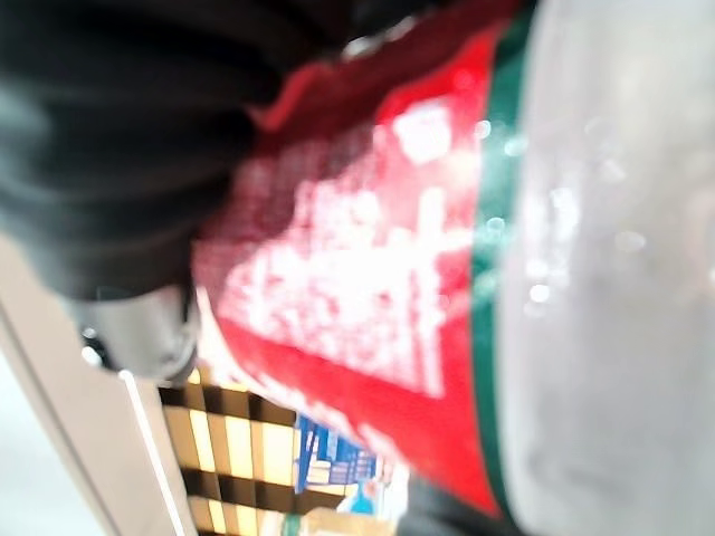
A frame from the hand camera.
Operator: Is it more than 20 cm from the camera to the point at (390,344)? True or false?
Robot: False.
Operator: Camera-to-point at (527,47) range?
Robot: 4.6 cm.
Operator: Please verify whether the lens is less than 10 cm from the point at (190,238). True or false?
Robot: True.
